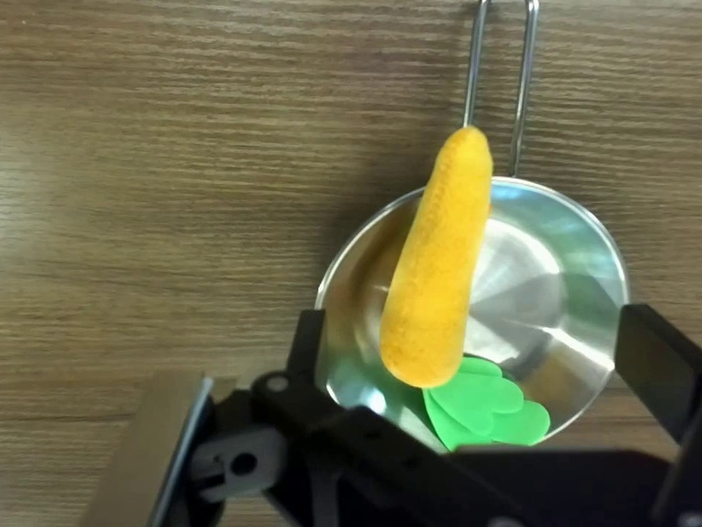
1. How much distance separates the camera from the spot at (676, 311)?
[A] 17 in [B] 10 in [C] 6 in
B
2. I'm trying to tell which is farther from the camera, the spot at (251, 328) or the spot at (403, 25).
[A] the spot at (251, 328) [B] the spot at (403, 25)
A
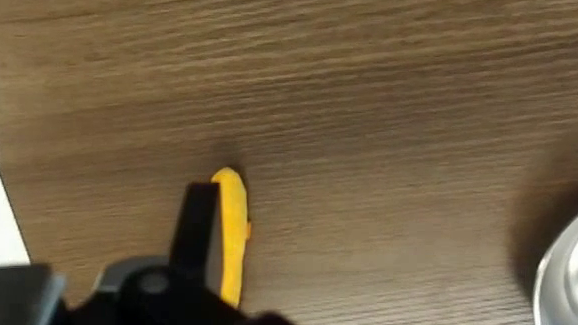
3. How much distance separates the camera from the spot at (539, 113)?
[A] 14 in [B] 9 in [C] 6 in [D] 22 in
A
